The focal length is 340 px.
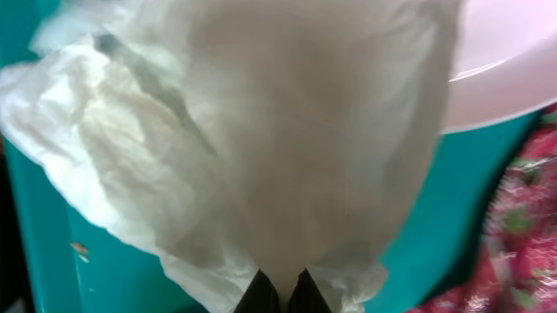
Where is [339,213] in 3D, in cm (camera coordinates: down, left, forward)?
(2.0, -2.2, 12.0)

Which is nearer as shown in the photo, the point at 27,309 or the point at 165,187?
the point at 165,187

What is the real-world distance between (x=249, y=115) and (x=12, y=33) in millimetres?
113

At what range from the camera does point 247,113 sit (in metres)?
0.127

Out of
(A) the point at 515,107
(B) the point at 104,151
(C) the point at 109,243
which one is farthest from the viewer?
(C) the point at 109,243

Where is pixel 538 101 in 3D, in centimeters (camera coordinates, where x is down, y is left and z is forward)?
(-1.8, -8.7, 10.9)

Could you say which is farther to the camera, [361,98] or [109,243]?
[109,243]

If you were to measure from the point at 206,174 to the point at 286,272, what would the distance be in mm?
59

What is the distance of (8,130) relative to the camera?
0.141 metres

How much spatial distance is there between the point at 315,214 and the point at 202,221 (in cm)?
4.3

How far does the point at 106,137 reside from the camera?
13.5 centimetres

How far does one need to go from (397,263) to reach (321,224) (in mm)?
63

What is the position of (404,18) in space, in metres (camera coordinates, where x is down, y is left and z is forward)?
(-0.048, -0.043, 0.115)

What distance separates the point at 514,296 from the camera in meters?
0.120

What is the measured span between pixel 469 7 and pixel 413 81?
32mm

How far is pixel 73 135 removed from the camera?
0.137m

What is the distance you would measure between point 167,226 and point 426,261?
0.383 feet

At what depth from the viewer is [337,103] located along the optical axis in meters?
0.122

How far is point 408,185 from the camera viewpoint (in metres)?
0.123

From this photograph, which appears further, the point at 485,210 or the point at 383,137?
the point at 485,210

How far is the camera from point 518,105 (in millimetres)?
111

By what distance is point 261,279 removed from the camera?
8.1cm

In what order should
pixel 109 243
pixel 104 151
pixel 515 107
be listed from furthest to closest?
pixel 109 243 > pixel 104 151 > pixel 515 107
